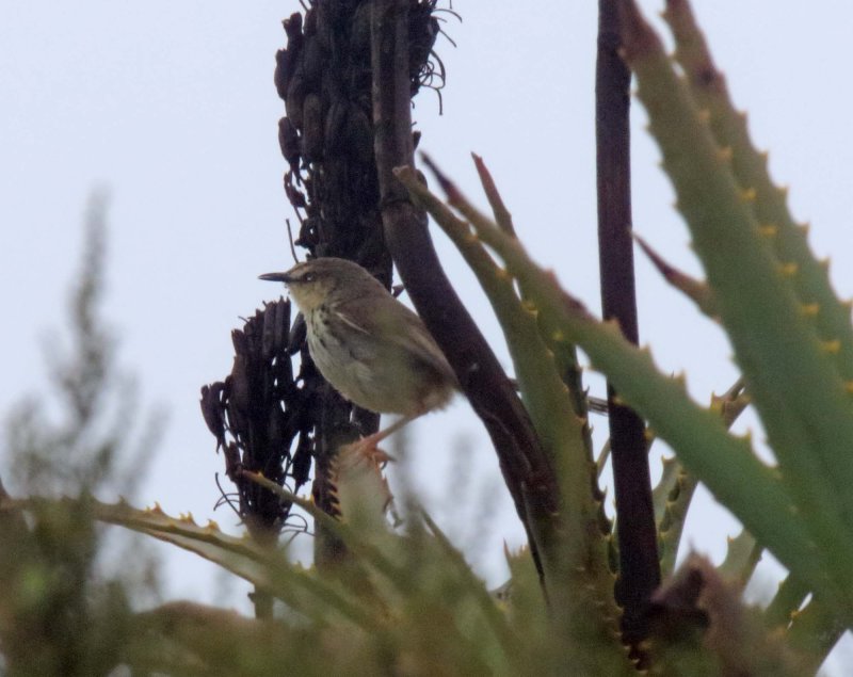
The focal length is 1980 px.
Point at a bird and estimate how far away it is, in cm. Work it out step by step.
Pixel: (368, 342)
Endpoints: (298, 263), (430, 410)
Apparent size = sqrt((430 - 298)**2 + (410 - 263)**2) = 198 px
Actual size ~ 7.2 cm
Depth = focal length * actual size / apparent size = 1980 * 7.2 / 198 = 72.0 cm
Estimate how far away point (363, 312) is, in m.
0.773
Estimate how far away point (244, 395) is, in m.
0.554
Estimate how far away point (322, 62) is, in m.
0.611
